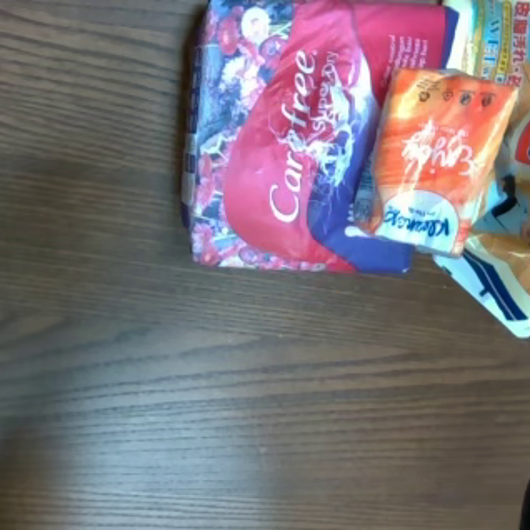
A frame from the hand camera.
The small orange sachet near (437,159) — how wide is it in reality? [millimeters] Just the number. 51
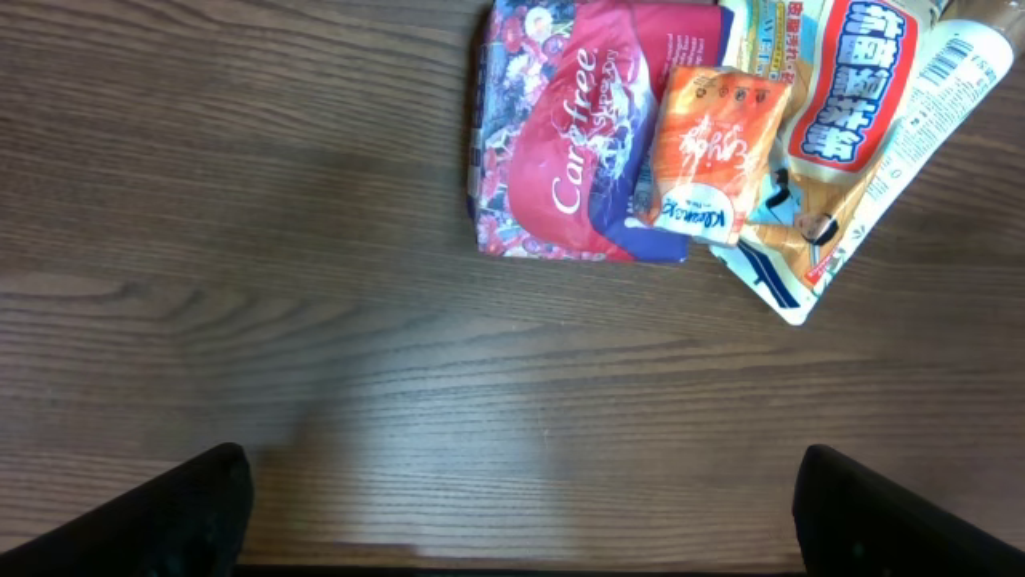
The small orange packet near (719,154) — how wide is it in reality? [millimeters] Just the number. 51
